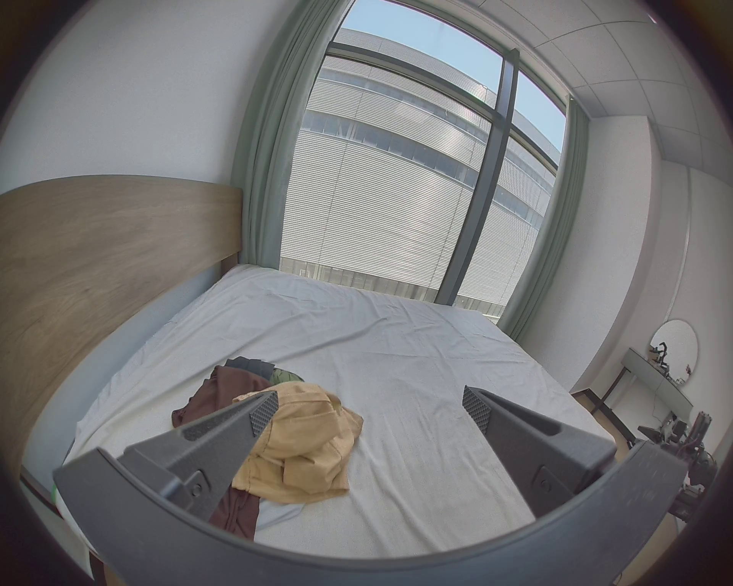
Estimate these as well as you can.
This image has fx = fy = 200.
In this picture, how far from the camera is the surface at (x=444, y=275)?
1. 3.0 metres
2. 1.6 metres
3. 0.9 metres
2
how far is it the surface at (x=274, y=464) to the surface at (x=229, y=317)
1. 0.6 metres
2. 0.3 metres
1
Is the surface at (x=360, y=365) less than 0.51 metres away from where the picture was taken?
1. No
2. Yes
1
